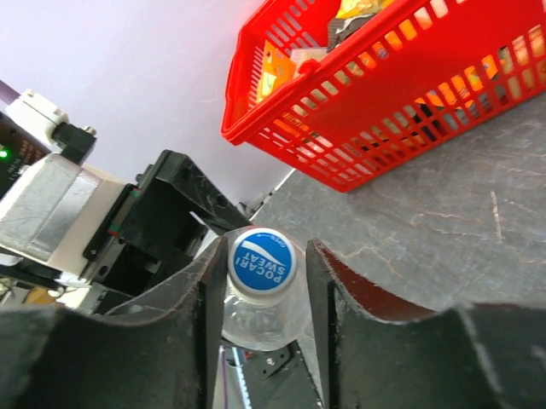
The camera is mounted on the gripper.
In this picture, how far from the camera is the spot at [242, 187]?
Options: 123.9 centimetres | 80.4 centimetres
80.4 centimetres
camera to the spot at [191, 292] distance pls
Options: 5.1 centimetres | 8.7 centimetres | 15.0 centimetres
8.7 centimetres
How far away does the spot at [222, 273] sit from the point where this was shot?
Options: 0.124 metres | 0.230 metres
0.124 metres
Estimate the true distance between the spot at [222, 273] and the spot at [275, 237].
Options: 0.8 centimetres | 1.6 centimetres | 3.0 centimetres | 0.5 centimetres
3.0 centimetres
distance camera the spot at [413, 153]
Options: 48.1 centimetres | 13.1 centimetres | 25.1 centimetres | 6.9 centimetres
48.1 centimetres
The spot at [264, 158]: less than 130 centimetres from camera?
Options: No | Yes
Yes
